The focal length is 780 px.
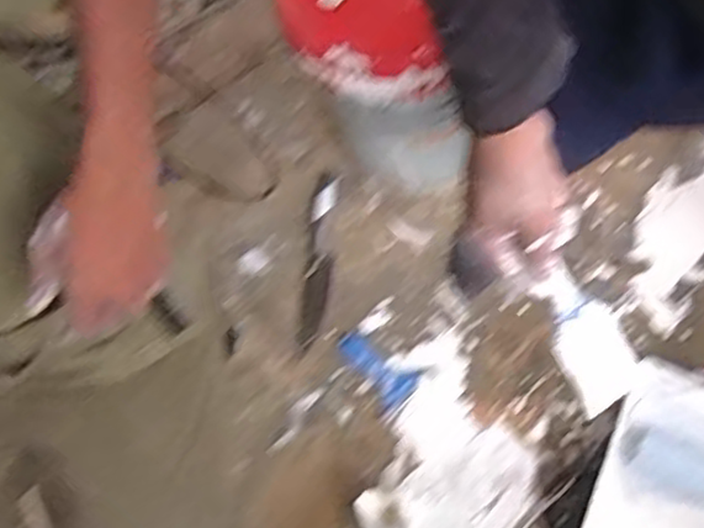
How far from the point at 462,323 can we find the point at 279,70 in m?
0.597

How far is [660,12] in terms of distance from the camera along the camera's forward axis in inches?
20.49

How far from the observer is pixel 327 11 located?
1.058 meters

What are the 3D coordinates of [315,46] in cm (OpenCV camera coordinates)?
(-4.1, -28.0, 103.5)

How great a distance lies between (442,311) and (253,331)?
0.298m

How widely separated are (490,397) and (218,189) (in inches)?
22.90

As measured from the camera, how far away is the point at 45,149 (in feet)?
2.423

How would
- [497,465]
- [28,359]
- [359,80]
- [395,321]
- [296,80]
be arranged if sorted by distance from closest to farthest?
[28,359] < [359,80] < [497,465] < [395,321] < [296,80]

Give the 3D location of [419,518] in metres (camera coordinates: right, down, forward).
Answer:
(0.102, 0.371, 1.130)

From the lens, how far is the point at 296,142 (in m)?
1.403

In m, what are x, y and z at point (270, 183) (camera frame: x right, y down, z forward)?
(-0.127, -0.137, 1.371)

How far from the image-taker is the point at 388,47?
1009 millimetres

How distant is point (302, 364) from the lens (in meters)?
1.250

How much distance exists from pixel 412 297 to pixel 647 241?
0.401 meters

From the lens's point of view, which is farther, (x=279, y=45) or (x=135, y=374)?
(x=279, y=45)

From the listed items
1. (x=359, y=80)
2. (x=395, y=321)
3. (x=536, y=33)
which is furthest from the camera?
(x=395, y=321)

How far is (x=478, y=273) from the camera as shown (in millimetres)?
1255

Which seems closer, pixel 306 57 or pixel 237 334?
pixel 306 57

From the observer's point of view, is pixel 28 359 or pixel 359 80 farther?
pixel 359 80

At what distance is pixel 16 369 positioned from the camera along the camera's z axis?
0.931 m

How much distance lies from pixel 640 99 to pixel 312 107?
82.4 centimetres

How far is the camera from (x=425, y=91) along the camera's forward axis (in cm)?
102.5

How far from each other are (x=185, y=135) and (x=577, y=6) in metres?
0.977
